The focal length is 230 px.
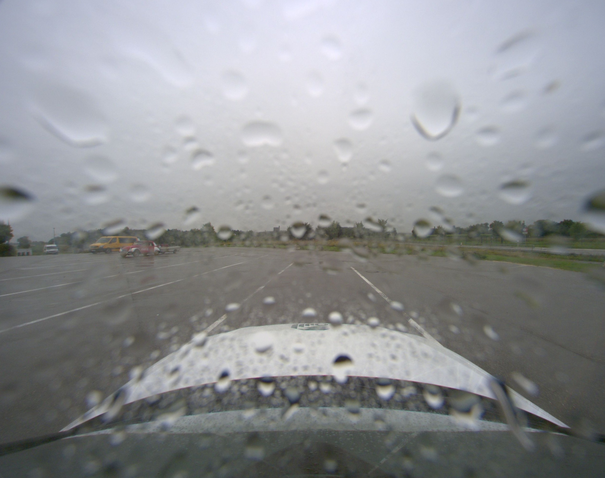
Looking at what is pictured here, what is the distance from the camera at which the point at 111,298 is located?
6042 millimetres

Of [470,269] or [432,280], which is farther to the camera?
[470,269]

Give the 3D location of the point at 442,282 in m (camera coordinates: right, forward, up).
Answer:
(4.50, 7.53, -1.48)

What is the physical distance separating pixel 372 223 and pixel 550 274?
65.6 metres

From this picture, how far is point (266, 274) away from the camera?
9986 mm

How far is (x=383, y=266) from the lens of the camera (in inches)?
489

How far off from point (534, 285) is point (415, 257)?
980 centimetres

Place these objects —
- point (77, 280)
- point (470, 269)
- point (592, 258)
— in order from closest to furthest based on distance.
point (77, 280), point (470, 269), point (592, 258)

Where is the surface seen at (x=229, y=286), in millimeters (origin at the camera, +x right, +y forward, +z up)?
(-2515, 7382, -1579)

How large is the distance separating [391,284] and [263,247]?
1221 inches

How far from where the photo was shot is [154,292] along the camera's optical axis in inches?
259

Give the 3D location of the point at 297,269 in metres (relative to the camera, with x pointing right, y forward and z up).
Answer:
(-0.48, 11.61, -1.61)

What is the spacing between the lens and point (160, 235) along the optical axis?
78.9 metres

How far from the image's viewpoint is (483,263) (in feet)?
40.1

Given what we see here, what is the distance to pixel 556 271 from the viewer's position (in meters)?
8.97

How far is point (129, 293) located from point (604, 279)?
47.2 ft

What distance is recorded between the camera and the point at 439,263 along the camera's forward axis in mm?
12732

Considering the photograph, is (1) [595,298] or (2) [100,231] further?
(2) [100,231]

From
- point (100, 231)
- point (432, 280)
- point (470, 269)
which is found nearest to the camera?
point (432, 280)

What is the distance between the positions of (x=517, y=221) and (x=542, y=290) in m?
100

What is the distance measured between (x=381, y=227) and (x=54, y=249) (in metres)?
86.8

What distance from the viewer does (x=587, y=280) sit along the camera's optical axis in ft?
23.3

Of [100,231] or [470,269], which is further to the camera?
[100,231]
